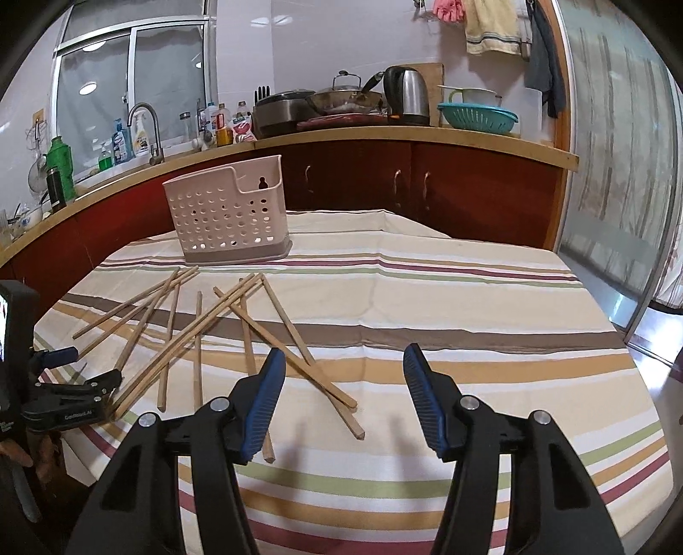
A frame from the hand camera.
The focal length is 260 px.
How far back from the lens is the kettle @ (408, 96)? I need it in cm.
The camera is 63.8 centimeters from the kettle @ (408, 96).

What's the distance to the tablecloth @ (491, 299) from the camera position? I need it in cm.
The depth is 26.4 centimeters.

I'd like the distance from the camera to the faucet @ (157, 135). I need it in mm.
That's 903 millimeters.

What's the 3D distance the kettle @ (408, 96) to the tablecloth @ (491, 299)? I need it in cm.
Around 71.8 centimeters.

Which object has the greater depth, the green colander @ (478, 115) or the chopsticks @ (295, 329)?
The green colander is further away.

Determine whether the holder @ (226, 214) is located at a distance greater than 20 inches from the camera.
no

